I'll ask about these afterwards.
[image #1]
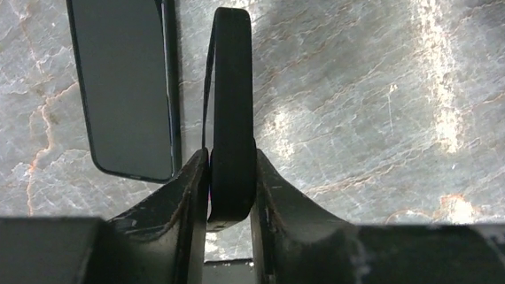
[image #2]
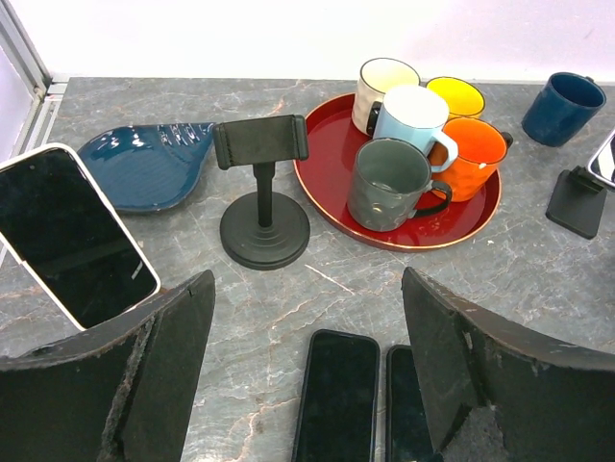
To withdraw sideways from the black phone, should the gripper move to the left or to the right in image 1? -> right
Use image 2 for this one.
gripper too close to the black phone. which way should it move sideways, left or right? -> left
